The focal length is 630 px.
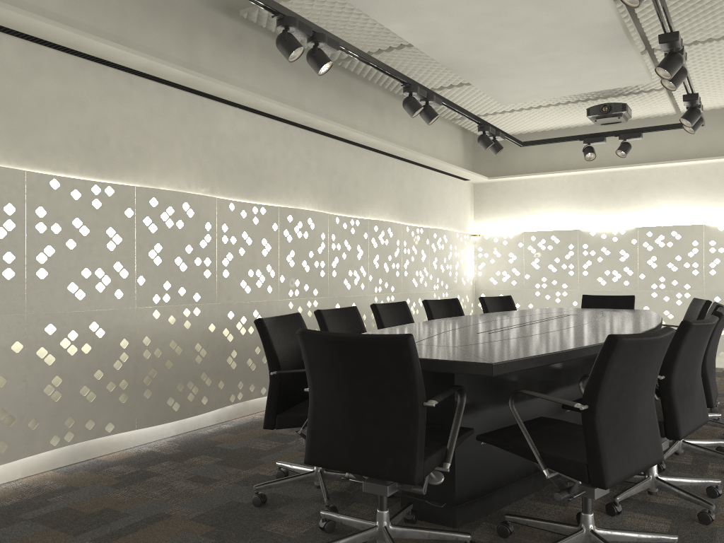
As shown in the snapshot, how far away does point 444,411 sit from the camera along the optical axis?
91.2 inches

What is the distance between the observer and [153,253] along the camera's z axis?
11.6 feet

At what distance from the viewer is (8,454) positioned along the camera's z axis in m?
2.77

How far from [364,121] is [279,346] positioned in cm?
329

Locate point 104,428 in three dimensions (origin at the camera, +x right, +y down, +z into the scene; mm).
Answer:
(-1313, 800, 3203)

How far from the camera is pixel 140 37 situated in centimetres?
346

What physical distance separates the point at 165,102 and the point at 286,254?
1331mm

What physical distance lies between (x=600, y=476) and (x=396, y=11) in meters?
2.18

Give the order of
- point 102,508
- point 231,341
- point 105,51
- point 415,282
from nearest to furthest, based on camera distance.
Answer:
point 102,508
point 105,51
point 231,341
point 415,282

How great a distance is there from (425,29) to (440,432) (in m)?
2.01

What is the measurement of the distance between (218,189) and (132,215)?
0.73m

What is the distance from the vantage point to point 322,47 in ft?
9.85

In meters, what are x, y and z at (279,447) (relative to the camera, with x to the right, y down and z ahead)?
(-0.44, 0.95, 3.38)

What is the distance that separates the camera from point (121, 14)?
132 inches

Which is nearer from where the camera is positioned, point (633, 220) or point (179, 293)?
point (179, 293)

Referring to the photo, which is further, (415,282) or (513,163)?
(513,163)

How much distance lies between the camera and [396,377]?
1.86 m

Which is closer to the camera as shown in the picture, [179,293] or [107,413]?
[107,413]

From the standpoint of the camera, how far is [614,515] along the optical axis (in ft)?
7.82

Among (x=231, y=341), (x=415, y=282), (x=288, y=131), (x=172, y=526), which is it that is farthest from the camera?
(x=415, y=282)

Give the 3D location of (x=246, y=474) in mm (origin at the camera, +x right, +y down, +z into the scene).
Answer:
(-541, 947, 2933)

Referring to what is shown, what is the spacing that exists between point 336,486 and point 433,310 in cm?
187

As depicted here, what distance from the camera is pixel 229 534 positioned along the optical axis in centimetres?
225
